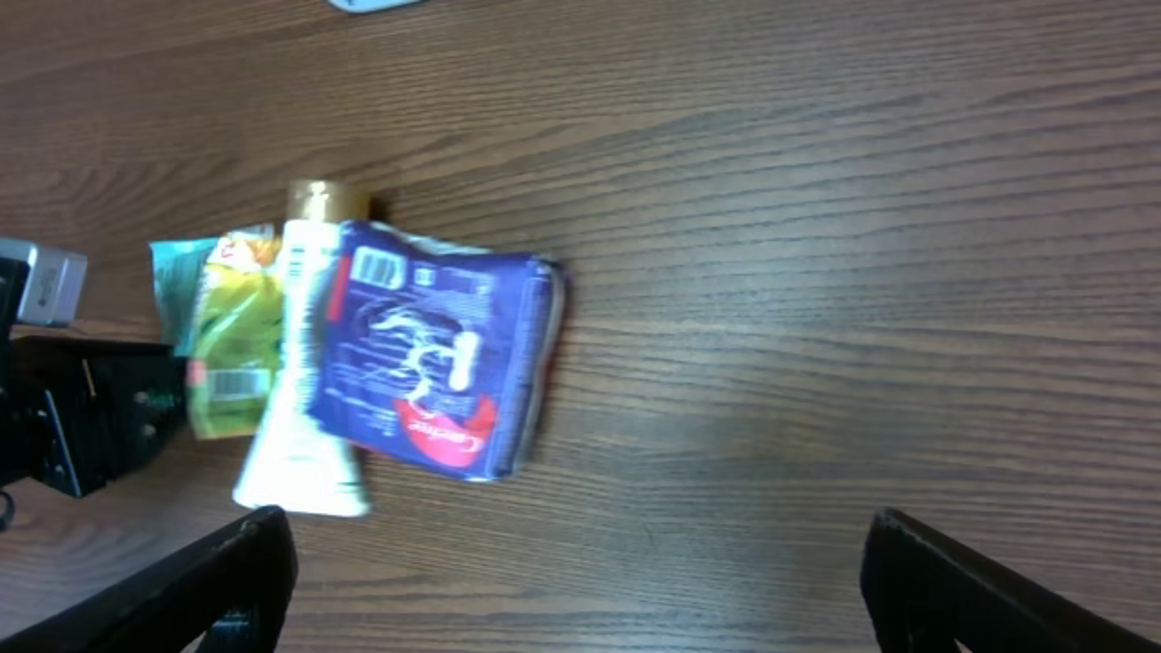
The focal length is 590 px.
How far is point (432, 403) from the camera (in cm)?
31.7
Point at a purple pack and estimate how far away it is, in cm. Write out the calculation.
Pixel: (445, 309)
Edge pixels: (328, 333), (543, 375)
Apparent size = √((543 - 328)² + (375 - 333)²) = 219 px
Actual size ≈ 12.7 cm
Distance from the camera = focal length · actual size / apparent size = 590 · 12.7 / 219 = 34.2 cm
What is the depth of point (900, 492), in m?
0.302
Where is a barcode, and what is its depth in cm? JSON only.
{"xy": [376, 265], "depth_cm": 32.9}
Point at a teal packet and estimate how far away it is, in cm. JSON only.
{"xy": [178, 254], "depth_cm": 41.9}
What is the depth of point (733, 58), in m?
0.334
